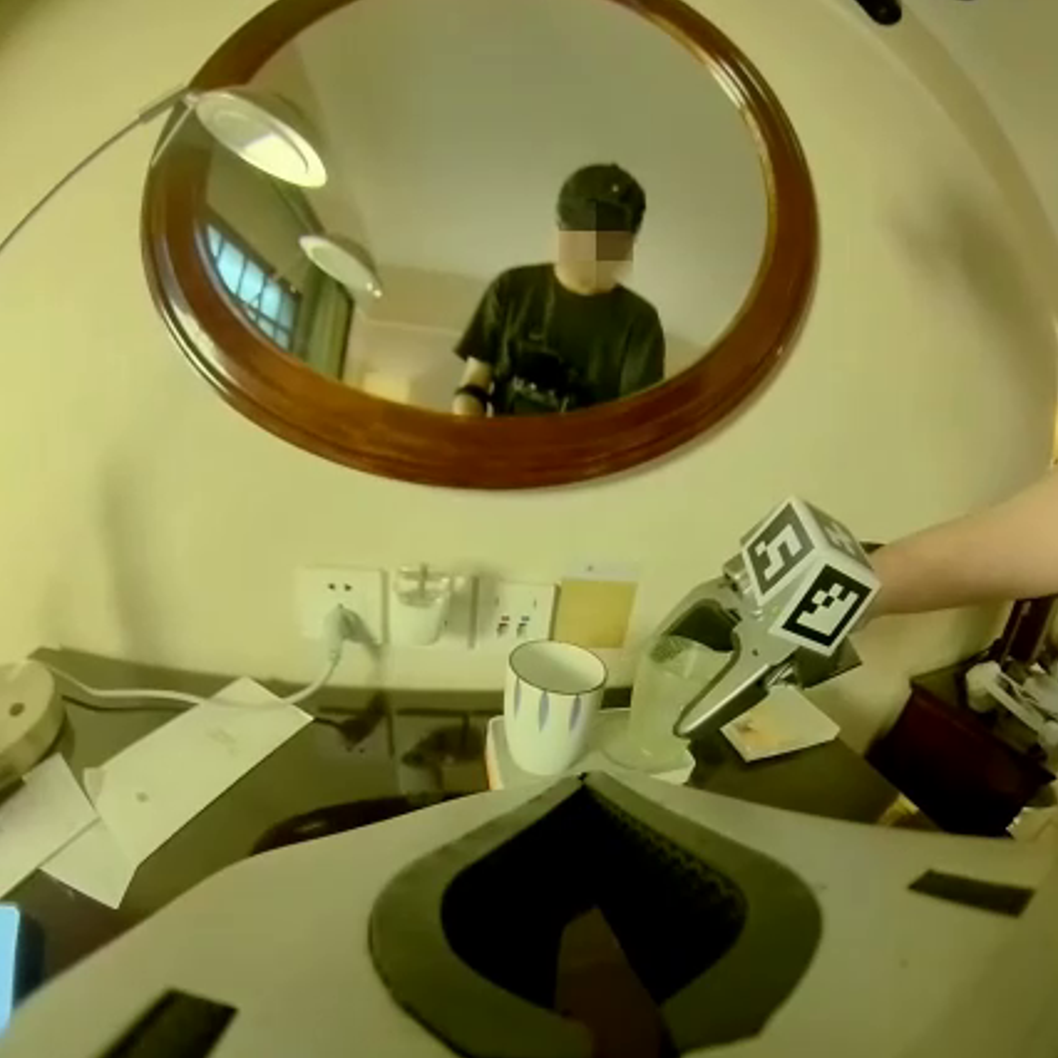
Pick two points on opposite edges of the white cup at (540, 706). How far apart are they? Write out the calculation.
Actual size ≈ 6.6 cm
Endpoints: (506, 702), (594, 714)
Size in the image = √((594 - 506)² + (714 - 702)²) = 89 px
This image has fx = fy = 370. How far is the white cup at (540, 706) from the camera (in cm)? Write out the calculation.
Distance from the camera = focal length × actual size / size in the image = 370 × 6.6 / 89 = 27.4 cm
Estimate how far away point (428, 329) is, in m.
0.30
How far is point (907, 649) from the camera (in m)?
0.82
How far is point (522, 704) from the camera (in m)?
0.26
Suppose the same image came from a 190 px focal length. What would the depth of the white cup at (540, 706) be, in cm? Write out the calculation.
Distance from the camera = focal length × actual size / size in the image = 190 × 6.6 / 89 = 14.1 cm
